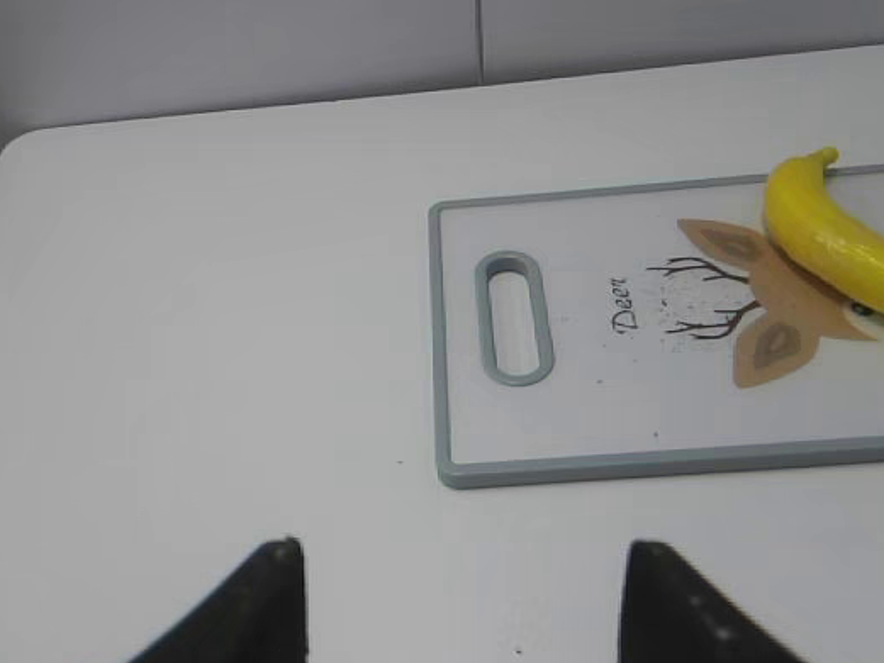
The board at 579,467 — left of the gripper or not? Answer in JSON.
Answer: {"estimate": false}
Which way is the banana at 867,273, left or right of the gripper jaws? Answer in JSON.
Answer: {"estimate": "right"}
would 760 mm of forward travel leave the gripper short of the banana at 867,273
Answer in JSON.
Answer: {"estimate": false}
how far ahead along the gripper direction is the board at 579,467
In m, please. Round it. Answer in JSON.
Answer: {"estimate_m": 0.27}
